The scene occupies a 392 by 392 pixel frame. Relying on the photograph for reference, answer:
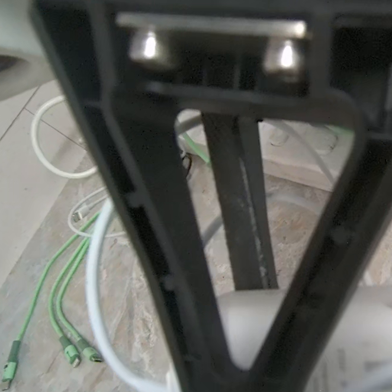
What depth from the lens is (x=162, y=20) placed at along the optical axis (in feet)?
0.190

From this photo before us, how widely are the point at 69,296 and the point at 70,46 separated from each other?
38.6 cm

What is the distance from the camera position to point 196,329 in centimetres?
7.8

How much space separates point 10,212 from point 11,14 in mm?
489

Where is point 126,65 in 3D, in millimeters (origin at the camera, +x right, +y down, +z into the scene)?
(-9, -19, 68)

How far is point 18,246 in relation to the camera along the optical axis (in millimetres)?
578

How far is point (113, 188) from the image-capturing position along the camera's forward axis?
7.6 centimetres

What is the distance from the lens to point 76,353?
372mm

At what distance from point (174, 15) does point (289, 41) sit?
0.016 m

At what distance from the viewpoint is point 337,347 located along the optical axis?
0.071 metres

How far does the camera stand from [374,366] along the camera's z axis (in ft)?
0.220

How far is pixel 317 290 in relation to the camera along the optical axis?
63 millimetres

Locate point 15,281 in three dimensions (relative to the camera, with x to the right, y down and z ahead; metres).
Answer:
(-0.181, 0.087, 0.518)

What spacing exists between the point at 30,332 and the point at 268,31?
0.443 meters

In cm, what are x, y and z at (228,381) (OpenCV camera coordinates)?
(0.7, 3.3, 7.7)

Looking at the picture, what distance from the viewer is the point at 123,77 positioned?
6.8cm

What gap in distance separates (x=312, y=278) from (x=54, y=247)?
1.520 ft

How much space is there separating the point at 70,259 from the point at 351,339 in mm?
413
